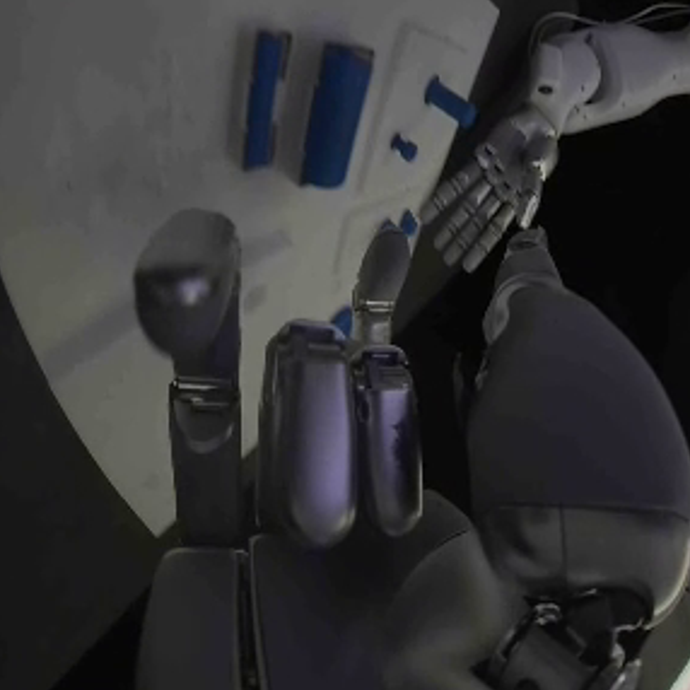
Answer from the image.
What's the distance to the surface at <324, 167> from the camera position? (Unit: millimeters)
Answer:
approximately 170 mm
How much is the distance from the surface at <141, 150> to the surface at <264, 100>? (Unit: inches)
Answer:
approximately 2 in
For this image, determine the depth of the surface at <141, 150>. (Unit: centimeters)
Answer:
approximately 11 cm
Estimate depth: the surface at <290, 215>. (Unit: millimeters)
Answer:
approximately 211 mm
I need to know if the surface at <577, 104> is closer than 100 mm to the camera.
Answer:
no
